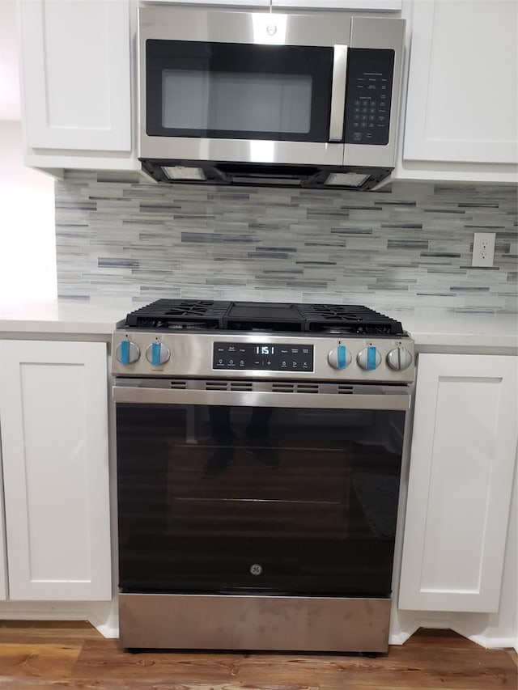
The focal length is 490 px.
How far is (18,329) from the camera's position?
1.27 meters

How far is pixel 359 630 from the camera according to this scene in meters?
1.37

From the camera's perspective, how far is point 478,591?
55.6 inches

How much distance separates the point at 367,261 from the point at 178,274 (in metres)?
0.67

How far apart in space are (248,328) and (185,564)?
2.17 feet

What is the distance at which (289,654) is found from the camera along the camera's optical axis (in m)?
1.40

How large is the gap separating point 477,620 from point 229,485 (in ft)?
2.91

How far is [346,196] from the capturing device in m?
1.71

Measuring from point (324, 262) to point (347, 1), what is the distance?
759 mm

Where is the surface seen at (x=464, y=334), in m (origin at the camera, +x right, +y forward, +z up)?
(0.54, 1.30, 0.03)

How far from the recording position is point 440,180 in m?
1.44

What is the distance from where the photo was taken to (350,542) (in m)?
1.33

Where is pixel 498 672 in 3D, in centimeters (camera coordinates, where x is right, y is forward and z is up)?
(67, 138, -92)

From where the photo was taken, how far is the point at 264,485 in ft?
4.27

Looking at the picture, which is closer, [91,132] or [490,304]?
[91,132]

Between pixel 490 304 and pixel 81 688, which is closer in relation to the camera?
pixel 81 688

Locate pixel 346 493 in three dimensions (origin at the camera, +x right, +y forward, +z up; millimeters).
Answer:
(232, 1308, -397)

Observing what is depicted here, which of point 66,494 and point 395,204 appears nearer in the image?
point 66,494

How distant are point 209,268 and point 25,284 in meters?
3.47

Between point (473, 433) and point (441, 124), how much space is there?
0.86 m

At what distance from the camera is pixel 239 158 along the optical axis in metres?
1.34
